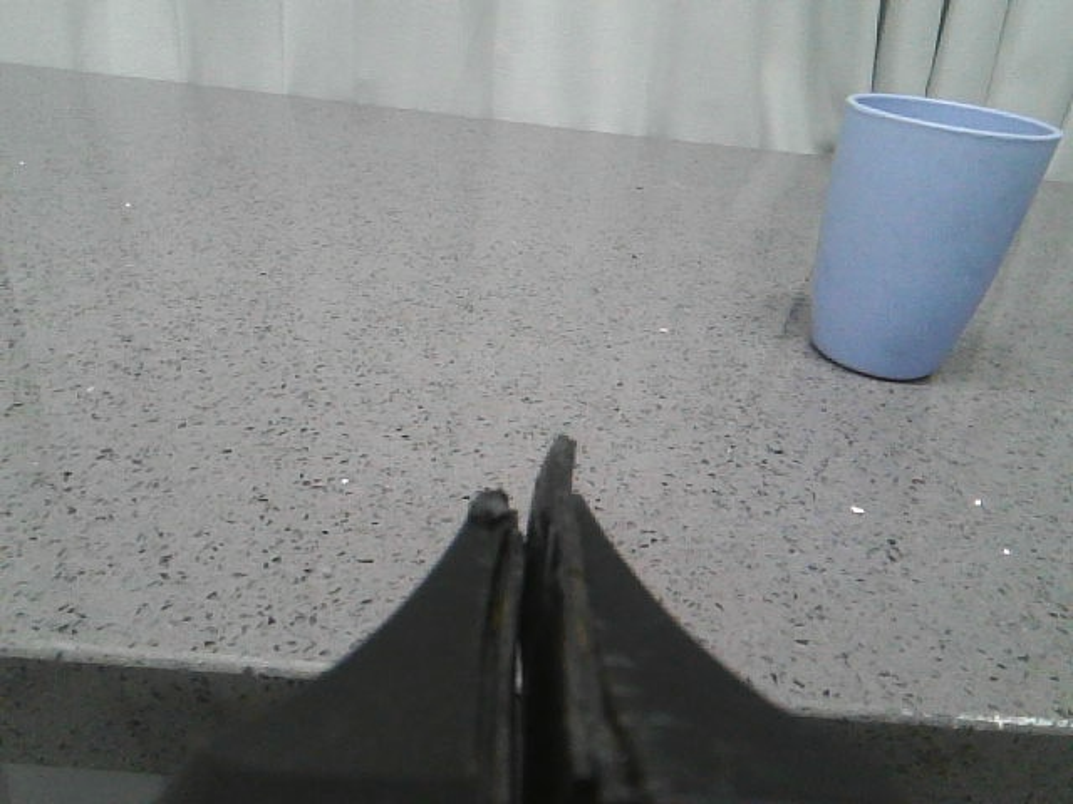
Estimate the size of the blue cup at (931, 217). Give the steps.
Actual size ≈ 12.0 cm
Edge pixels: (896, 379), (957, 104)
Size in pixels = sqrt((957 - 896)^2 + (379 - 104)^2) = 282 px
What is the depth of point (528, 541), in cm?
12.1
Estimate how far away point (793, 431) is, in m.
0.305
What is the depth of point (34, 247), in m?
0.383
